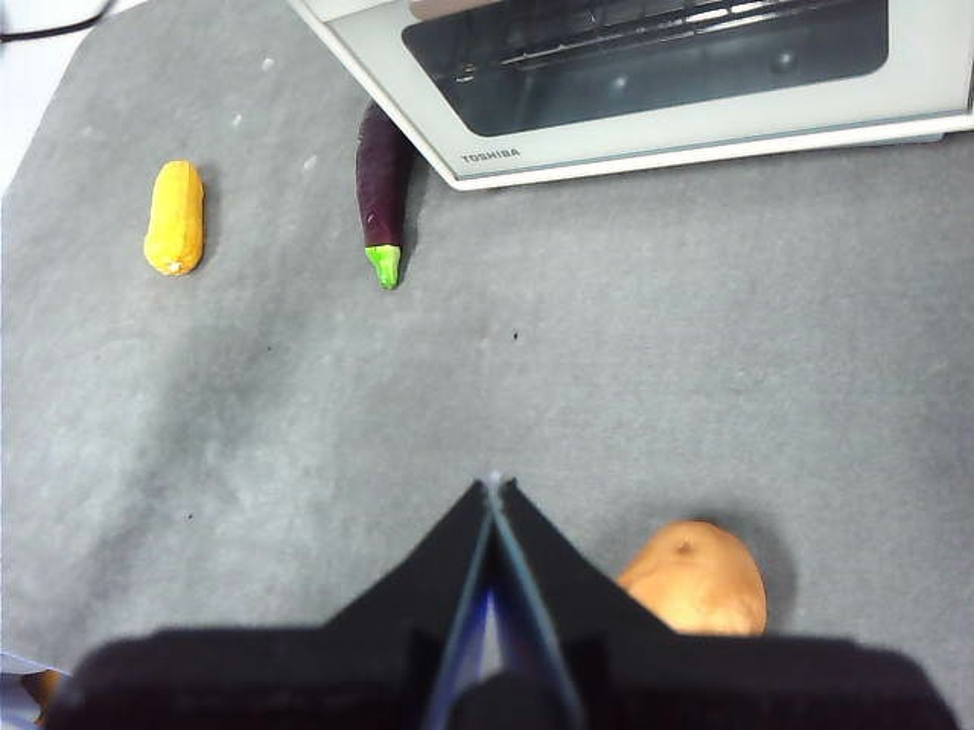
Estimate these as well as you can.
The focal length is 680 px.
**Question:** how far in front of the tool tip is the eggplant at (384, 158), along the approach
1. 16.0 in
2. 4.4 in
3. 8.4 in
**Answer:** 1. 16.0 in

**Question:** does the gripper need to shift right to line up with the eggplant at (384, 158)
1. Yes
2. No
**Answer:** 2. No

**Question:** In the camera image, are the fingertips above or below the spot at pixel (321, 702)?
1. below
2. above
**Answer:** 2. above

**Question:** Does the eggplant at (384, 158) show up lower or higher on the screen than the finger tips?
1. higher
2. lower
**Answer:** 1. higher

